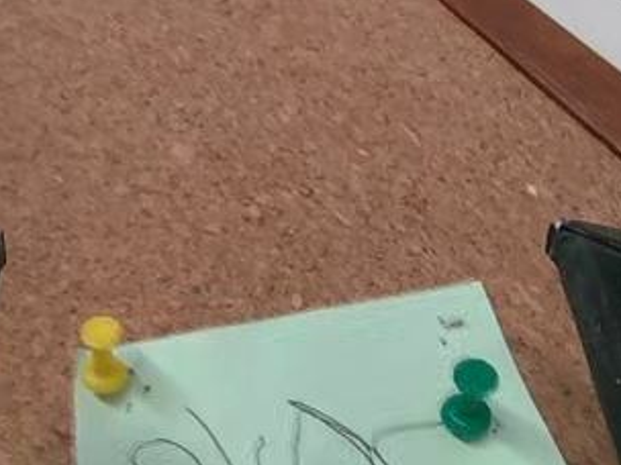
- Ranking the surface at <233, 15> and the surface at <205, 451> by distance from the camera, which comes out farther? Tell me briefly.
- That's the surface at <233, 15>.
- Does the surface at <164, 284> sit beyond the 0.07 m mark from the camera?
- yes
- Between the surface at <387, 398> and the surface at <566, 176>, what's closest to the camera? Tell me briefly.
- The surface at <387, 398> is closer.
- Of the two, the surface at <90, 382> and the surface at <572, 162>, which one is farther back? Tell me briefly.
- The surface at <572, 162>.
- Distance, the surface at <205, 451> to the surface at <387, 398> (m)? Tell me briefly.
- roughly 0.033 m
